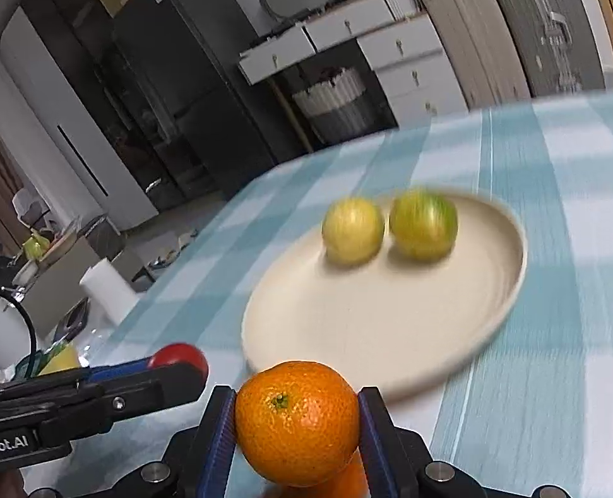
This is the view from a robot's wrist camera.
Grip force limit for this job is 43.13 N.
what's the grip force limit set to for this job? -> The grip force limit is 43.13 N.
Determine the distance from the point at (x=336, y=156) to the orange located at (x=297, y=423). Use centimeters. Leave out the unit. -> 53.3
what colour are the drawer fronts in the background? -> White
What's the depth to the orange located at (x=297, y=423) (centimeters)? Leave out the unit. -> 9.9
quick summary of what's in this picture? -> A gripper is holding an orange near a cream plate with two round yellow-green fruits on it, on a checked tablecloth in a room with cabinets behind.
